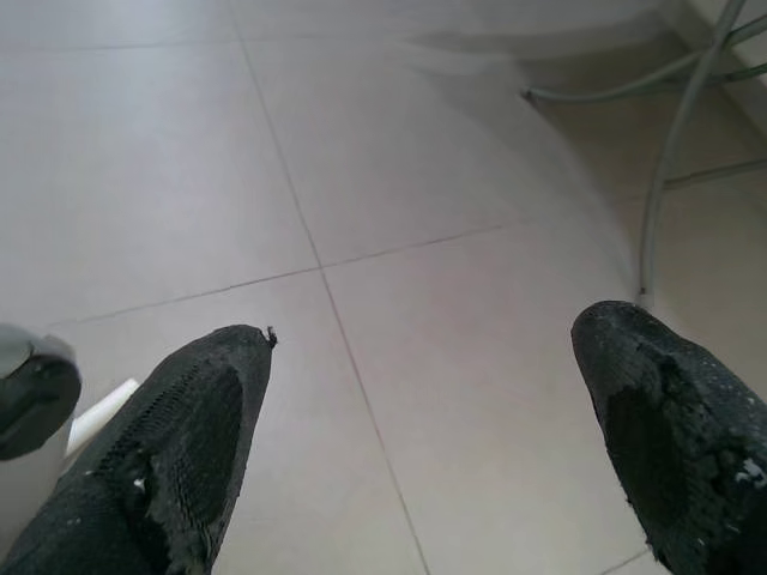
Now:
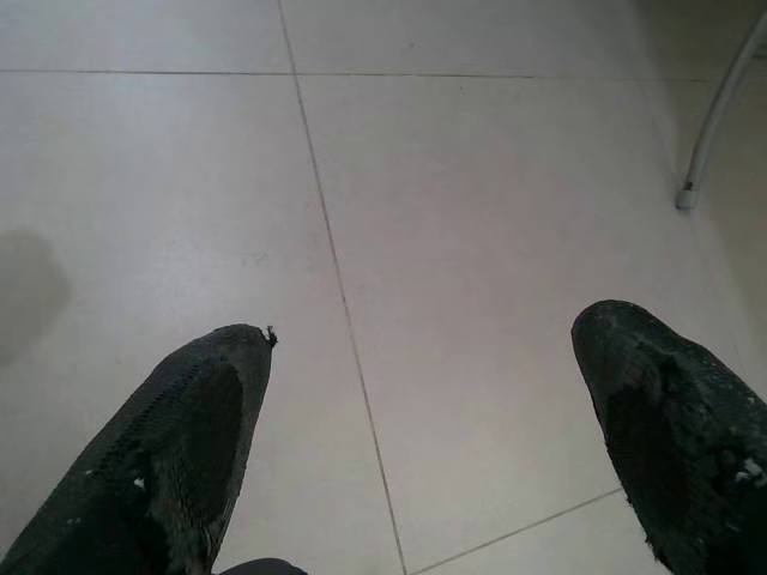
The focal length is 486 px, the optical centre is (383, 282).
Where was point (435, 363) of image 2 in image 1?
[453, 476]
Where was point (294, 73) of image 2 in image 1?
[316, 268]
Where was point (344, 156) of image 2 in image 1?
[361, 323]
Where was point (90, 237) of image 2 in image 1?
hidden
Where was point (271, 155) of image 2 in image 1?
[308, 333]
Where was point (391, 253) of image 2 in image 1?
[406, 392]
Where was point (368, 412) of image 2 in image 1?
[405, 524]
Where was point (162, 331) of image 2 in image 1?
[247, 482]
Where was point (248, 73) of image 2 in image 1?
[284, 276]
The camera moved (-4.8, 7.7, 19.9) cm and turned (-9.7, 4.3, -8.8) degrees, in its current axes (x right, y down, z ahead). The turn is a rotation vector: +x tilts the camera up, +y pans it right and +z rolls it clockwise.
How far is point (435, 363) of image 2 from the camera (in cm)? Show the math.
Same point in image 1: (453, 476)
Lens distortion: small
Corrected for the turn = (453, 476) rotated by (9.7, -4.3, 8.8) degrees = (391, 390)
Parallax in x = 391 - 435 = -44 px
Pixels from centre = 391 - 383 = 8 px
Depth = (focal length · move right - pixels from centre · move ahead) / parallax = (486 · (-4.8) - 8 · 19.9) / (-44) = (-2332.8 - 159.2) / (-44) = -2492 / (-44) = 56.6 cm
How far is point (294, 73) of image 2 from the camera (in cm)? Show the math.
Same point in image 1: (316, 268)
Lens distortion: small
Corrected for the turn = (316, 268) rotated by (9.7, -4.3, 8.8) degrees = (286, 171)
Parallax in y = 171 - 73 = 98 px
Pixels from centre = 171 - 282 = -111 px
Depth = (focal length · move down - pixels from centre · move ahead) / parallax = (486 · 7.7 - (-111) · 19.9) / 98 = (3742.2 - (-2208.9)) / 98 = 5951.1 / 98 = 60.7 cm
